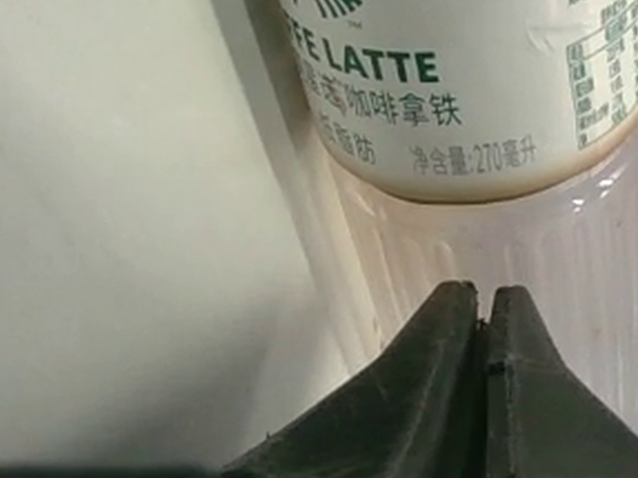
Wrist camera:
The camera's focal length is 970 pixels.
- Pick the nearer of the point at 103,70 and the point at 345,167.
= point at 103,70
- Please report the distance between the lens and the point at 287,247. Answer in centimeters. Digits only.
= 14.2
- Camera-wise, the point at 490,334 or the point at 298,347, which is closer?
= point at 490,334
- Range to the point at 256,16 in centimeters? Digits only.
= 13.0
